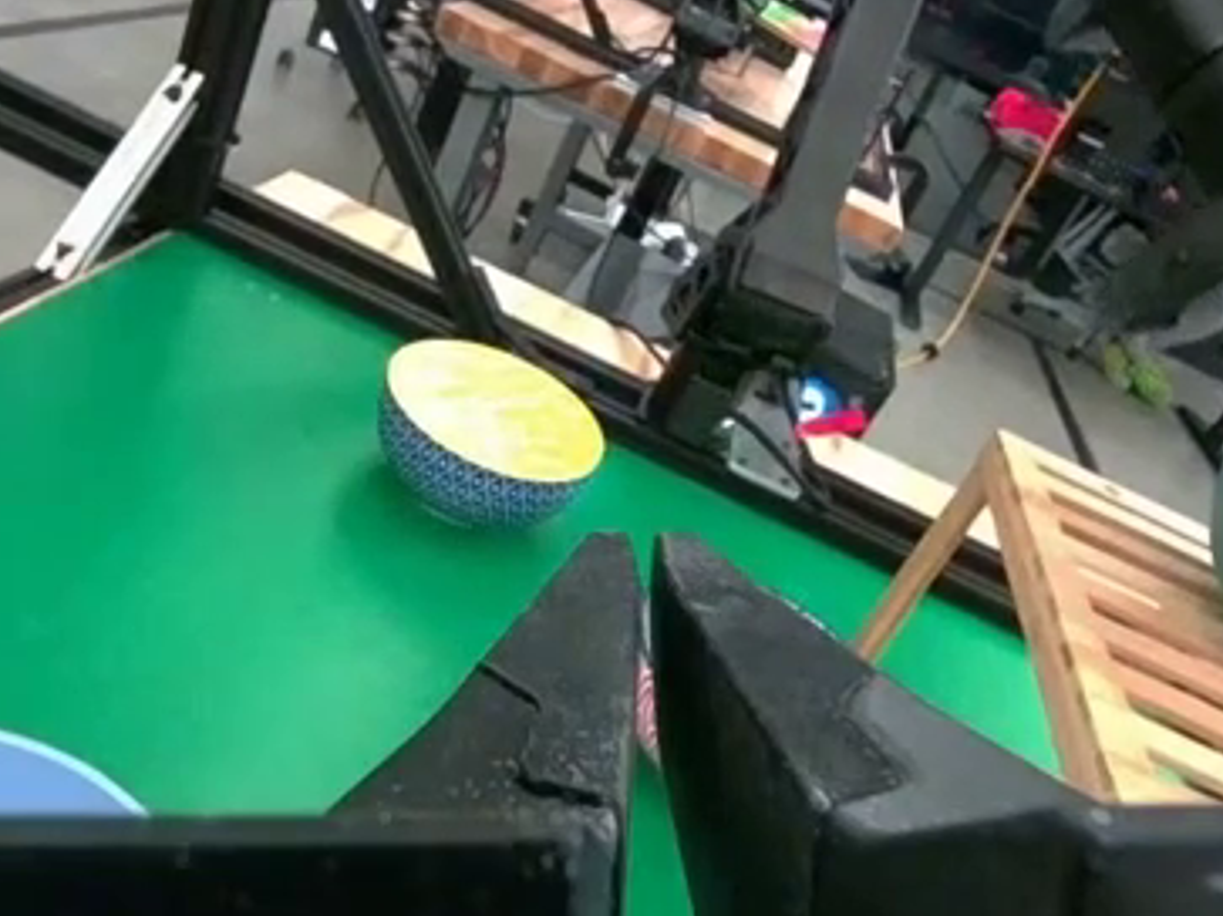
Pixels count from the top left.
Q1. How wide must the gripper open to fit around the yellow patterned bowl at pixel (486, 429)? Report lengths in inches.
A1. 4 in

